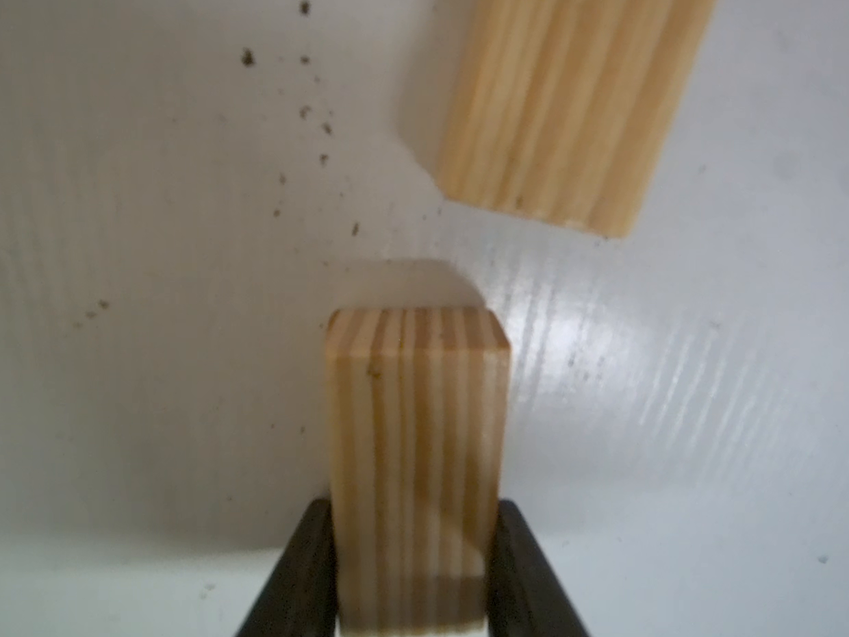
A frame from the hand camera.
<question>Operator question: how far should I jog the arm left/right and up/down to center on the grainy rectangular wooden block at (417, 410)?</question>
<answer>right 0.0 centimeters; up 3.5 centimeters</answer>
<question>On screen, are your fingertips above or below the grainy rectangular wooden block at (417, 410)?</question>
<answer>below</answer>
